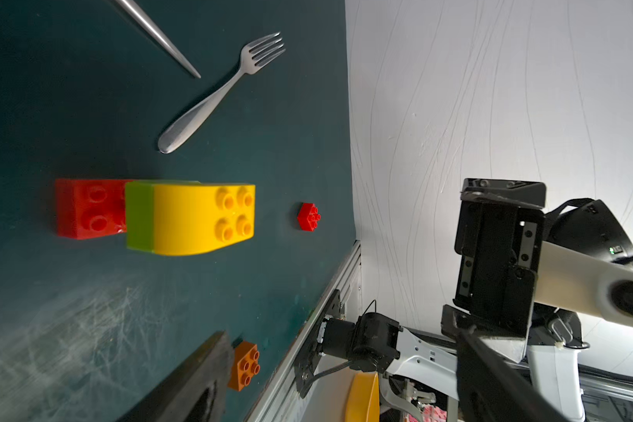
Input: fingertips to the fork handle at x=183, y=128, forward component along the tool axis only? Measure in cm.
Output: Moving straight along its axis, the tool tip reaches the level of the fork handle after 15.7 centimetres.
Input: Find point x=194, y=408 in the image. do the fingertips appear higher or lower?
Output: In the image, the fingertips appear higher than point x=194, y=408.
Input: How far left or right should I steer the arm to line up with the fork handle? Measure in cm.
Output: The side offset from the fingertips to the fork handle works out to 13.5 centimetres to the left.
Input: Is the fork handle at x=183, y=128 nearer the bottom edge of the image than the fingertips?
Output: No.
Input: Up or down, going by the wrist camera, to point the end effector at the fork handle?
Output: In this camera frame, the fingers aim at the fork handle once they move up.
